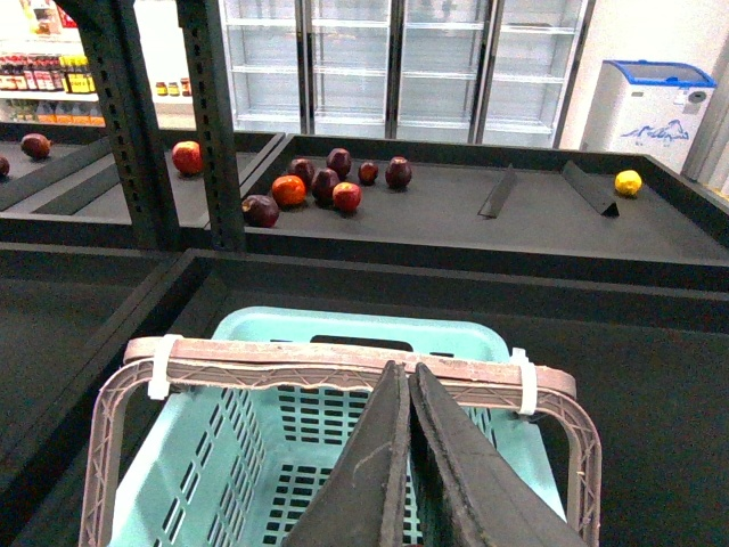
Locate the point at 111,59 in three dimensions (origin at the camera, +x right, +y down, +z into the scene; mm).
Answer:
(-376, -325, 669)

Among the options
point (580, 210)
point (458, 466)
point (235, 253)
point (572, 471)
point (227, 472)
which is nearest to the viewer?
point (458, 466)

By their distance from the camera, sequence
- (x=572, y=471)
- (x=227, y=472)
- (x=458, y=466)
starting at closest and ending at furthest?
(x=458, y=466) < (x=572, y=471) < (x=227, y=472)

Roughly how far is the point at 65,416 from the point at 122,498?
0.295 m

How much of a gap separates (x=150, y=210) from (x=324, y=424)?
53.2cm

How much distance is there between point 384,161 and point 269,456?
47.27 inches

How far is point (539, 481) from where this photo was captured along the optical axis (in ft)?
1.045

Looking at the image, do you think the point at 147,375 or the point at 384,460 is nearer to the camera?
the point at 384,460

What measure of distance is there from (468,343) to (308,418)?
0.687ft

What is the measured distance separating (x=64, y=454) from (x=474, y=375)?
1.642 ft

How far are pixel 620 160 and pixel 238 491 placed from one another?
1.525 m

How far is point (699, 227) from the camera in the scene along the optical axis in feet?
3.832

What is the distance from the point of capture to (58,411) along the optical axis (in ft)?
1.691

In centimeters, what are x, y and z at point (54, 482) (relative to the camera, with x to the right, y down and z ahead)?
(-34.1, 22.4, 49.5)

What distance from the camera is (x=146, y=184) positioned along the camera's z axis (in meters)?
0.789

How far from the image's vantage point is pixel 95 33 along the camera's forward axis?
654mm

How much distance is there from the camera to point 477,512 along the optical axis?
0.060 m

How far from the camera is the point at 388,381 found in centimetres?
9.4

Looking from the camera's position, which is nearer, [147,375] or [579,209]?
[147,375]

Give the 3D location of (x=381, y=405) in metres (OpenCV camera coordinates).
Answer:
(0.003, 0.023, 0.085)

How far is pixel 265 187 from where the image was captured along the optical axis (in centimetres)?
125.2

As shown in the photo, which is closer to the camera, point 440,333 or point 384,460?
point 384,460

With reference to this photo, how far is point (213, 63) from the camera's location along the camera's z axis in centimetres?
64.7
